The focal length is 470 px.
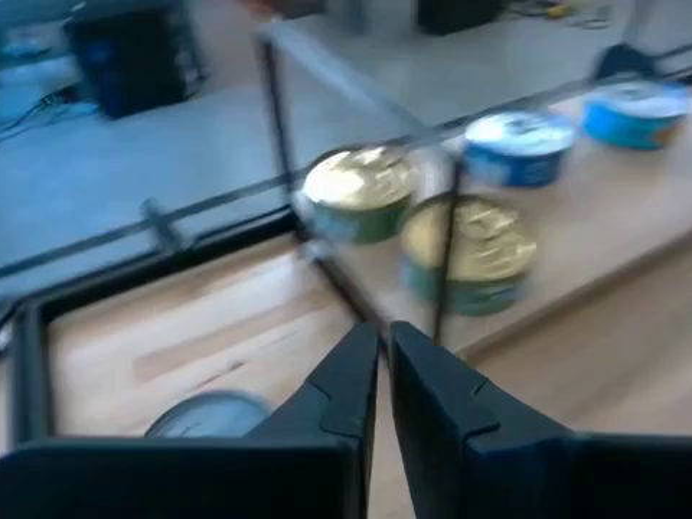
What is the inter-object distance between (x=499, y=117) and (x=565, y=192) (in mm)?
87

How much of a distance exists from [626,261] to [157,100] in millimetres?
2806

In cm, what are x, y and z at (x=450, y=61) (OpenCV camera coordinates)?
(66.0, -125.5, 296.2)

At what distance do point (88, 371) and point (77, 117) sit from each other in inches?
111.16

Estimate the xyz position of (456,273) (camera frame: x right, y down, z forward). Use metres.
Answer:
(0.065, 0.008, 0.275)

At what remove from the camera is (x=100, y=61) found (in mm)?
2388

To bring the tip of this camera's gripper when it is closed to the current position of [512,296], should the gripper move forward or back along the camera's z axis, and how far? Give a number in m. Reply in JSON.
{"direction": "forward", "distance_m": 0.175}

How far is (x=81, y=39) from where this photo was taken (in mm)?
2287

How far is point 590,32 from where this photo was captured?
3165 mm

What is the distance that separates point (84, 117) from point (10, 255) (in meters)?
1.198

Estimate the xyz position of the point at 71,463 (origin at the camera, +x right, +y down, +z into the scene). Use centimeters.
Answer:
(-2.0, 1.5, 3.4)

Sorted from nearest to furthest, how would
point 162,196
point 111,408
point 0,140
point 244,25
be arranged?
1. point 111,408
2. point 162,196
3. point 0,140
4. point 244,25

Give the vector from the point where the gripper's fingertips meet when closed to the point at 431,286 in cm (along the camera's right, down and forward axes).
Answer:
(4.3, -0.4, 18.0)

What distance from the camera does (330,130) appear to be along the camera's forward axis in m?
2.377

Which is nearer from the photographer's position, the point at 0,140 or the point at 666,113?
the point at 666,113

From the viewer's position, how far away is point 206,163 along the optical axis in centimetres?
218.9

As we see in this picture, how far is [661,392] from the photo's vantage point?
295mm

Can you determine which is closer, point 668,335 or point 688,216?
point 668,335

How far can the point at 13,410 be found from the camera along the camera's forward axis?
0.284 meters

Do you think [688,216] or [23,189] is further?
[23,189]

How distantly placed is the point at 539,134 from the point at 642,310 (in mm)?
158

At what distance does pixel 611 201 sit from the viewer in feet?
1.212

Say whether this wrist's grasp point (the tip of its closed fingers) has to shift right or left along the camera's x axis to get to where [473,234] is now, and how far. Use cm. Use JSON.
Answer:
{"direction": "right", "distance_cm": 7.2}

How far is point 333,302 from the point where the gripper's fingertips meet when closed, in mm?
254

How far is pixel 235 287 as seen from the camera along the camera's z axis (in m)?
0.379

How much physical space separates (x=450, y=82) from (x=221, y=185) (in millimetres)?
1516

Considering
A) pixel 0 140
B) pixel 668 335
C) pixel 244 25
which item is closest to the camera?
pixel 668 335
